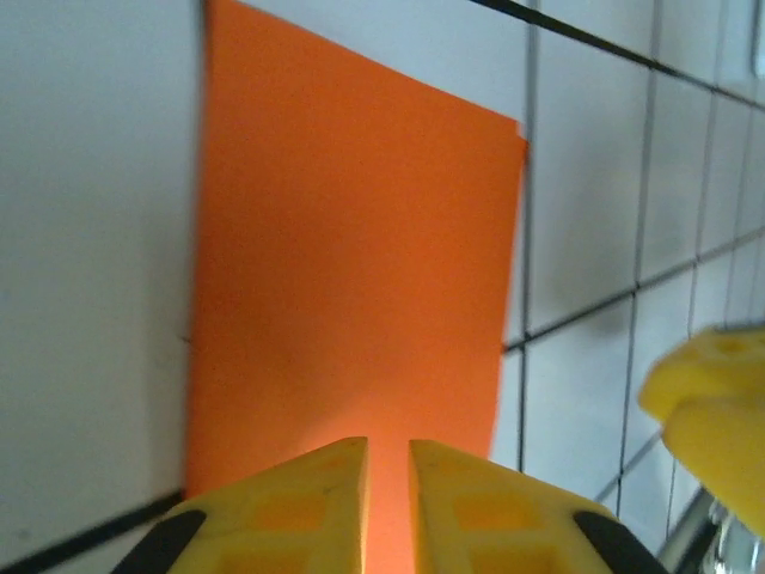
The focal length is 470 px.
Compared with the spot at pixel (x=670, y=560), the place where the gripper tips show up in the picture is higher.
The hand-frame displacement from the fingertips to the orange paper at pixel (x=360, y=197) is 0.6 cm to the left, 4.4 cm up and 3.2 cm forward.
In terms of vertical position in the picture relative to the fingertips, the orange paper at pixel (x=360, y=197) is further up.
